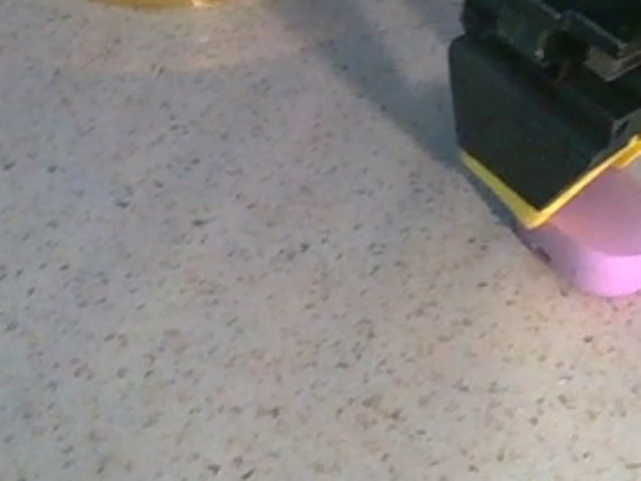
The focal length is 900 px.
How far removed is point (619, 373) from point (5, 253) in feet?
0.699

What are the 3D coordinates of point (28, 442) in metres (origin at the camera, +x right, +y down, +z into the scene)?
(-0.083, 0.057, 0.277)

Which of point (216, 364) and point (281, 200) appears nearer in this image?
point (216, 364)

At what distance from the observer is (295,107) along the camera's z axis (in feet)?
1.266

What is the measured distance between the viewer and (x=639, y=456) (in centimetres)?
26.4

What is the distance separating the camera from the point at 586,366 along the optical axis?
287 millimetres

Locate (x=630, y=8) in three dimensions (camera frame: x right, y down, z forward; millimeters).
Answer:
(82, -61, 226)

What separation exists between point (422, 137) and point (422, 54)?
0.203ft

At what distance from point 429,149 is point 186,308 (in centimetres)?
12.0

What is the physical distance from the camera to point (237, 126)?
378 millimetres

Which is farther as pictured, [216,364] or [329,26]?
[329,26]

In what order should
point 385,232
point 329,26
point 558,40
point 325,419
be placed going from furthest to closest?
point 329,26 > point 385,232 > point 325,419 > point 558,40

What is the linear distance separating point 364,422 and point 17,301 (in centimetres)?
12.5

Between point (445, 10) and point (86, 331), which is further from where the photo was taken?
point (445, 10)

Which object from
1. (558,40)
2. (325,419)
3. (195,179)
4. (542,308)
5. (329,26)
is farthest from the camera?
(329,26)

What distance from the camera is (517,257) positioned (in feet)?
1.053

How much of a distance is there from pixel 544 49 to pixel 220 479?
5.88 inches

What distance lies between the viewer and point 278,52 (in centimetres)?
41.6

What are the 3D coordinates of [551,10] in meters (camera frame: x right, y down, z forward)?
(0.060, -0.060, 0.225)

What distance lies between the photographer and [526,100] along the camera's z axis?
253mm

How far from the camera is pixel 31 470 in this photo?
0.270 m

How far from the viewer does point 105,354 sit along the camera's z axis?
11.72 inches

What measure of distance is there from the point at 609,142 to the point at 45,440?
183 millimetres
